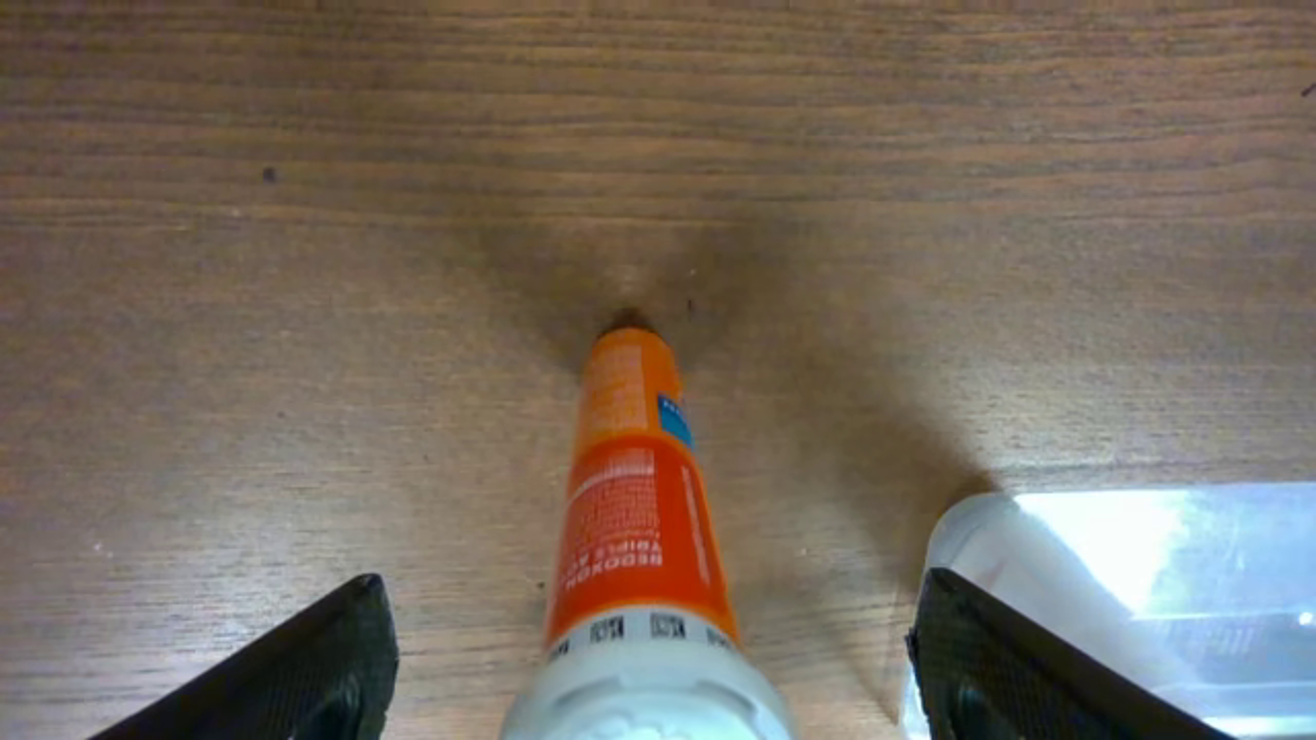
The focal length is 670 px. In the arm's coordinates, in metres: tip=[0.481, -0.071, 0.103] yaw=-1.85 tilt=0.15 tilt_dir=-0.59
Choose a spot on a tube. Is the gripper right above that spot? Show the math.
Tube: pixel (640, 512)
Where the gripper would land: (641, 370)
Offset right in the image ≈ -0.001 m
Offset up in the image ≈ 0.011 m, ignoring height (the point only appears below the landing spot because of the viewpoint)
Image right, in the arm's axes = (cos(yaw), sin(yaw)) = (cos(-1.85), sin(-1.85)) = (-0.276, -0.961)
Image up, in the arm's axes = (-sin(yaw), cos(yaw)) = (0.961, -0.276)
Move = offset right × image right + offset up × image up = -0.001 × (-0.276, -0.961) + 0.011 × (0.961, -0.276) = (0.011, -0.002) m
New position = tip + move = (0.481, -0.071) + (0.011, -0.002) = (0.492, -0.073) m
Distance to move = √(0.011² + (-0.002)²) = 0.011 m
Lined up (within 0.02 m)? 0.011 < 0.02, so yes
